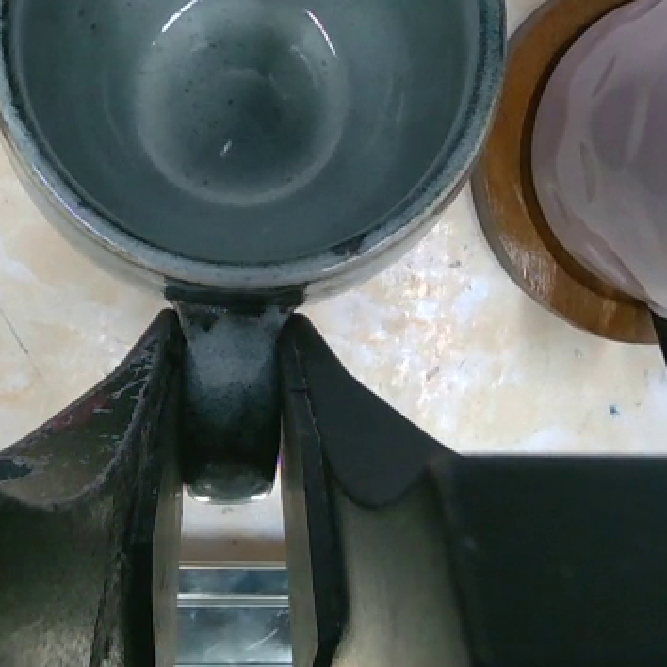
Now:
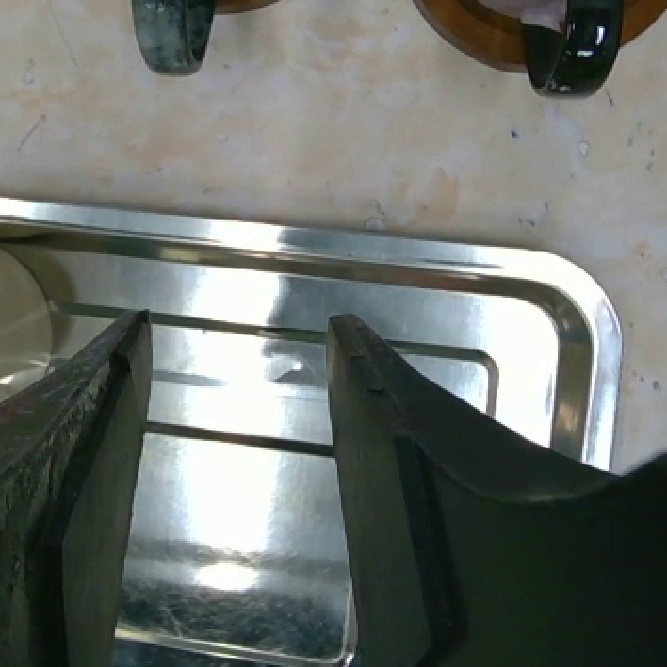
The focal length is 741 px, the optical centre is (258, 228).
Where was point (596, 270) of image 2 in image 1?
out of view
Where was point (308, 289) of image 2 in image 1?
hidden
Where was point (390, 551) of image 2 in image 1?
on the gripper
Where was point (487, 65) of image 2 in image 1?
[583, 329]
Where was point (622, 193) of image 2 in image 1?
out of view
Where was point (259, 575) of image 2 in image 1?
out of view
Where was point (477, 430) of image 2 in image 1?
on the gripper
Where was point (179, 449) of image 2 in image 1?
out of view
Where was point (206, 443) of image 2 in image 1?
out of view
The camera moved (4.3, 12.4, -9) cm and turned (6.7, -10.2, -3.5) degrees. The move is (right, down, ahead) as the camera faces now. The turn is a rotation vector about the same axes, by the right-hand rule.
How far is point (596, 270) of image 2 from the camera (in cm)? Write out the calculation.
Same point in image 1: out of view, so can't triangulate
Depth ≈ 28.0 cm
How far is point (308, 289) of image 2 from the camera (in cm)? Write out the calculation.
Same point in image 1: hidden, so can't triangulate
Depth ≈ 29.0 cm
